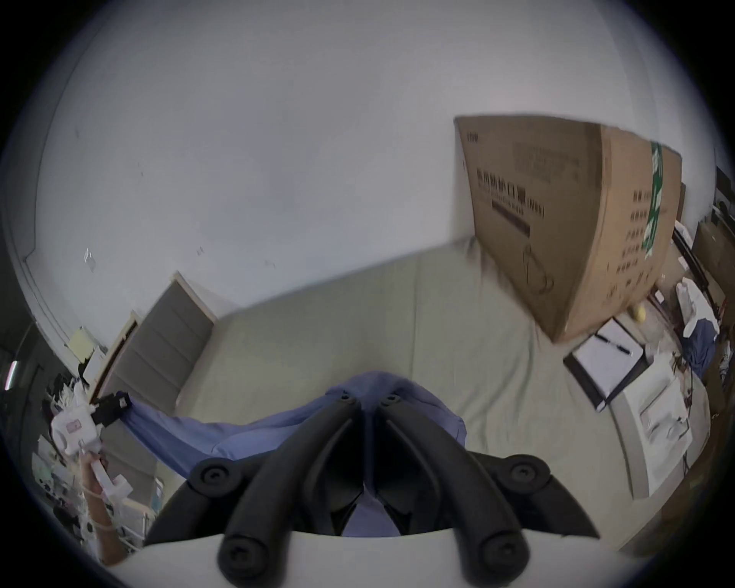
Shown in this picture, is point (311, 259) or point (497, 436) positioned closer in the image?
point (497, 436)

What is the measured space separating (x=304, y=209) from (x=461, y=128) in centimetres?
66.9

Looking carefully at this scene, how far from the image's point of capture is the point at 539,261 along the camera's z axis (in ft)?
1.405

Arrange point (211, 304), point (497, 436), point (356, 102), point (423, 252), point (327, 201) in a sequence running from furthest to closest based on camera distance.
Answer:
point (211, 304), point (423, 252), point (327, 201), point (356, 102), point (497, 436)

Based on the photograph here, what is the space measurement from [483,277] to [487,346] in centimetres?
27.1

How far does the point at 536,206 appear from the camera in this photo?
0.374 meters

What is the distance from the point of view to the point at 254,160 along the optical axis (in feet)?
2.125

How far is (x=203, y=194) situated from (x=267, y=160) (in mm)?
344

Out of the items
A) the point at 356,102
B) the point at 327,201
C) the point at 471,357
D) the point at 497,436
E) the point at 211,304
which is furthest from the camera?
the point at 211,304

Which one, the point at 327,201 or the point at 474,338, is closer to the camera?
the point at 474,338

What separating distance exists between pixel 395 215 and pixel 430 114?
418mm

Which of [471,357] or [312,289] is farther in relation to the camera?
[312,289]

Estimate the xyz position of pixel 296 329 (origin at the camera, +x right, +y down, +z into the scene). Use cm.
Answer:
(-27.0, 13.1, 79.4)

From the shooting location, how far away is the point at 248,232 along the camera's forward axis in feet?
2.738

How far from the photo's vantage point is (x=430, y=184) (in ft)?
2.429

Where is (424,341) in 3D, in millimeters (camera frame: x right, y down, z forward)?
(155, 127, 569)

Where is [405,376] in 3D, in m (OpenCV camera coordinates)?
(0.095, 0.203, 0.509)

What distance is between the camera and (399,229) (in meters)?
0.859

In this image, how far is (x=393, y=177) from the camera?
0.726m

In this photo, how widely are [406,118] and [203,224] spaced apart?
955 millimetres

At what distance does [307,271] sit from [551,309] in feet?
3.053

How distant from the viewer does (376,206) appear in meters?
0.796

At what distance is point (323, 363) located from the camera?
62.5 centimetres
